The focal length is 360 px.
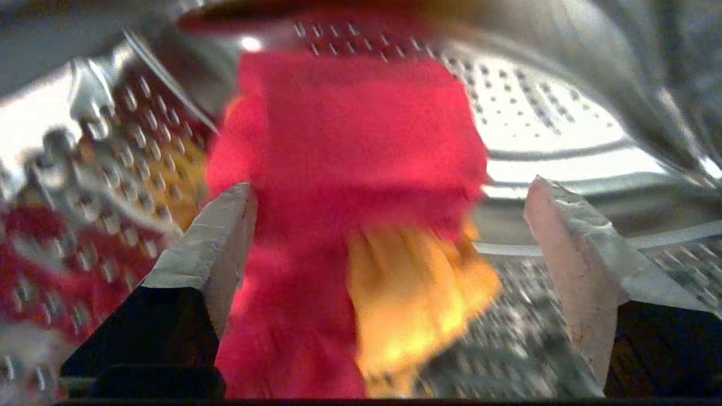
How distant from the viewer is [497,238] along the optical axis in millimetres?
288

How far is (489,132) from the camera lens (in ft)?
0.927

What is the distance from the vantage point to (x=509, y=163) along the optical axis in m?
0.291
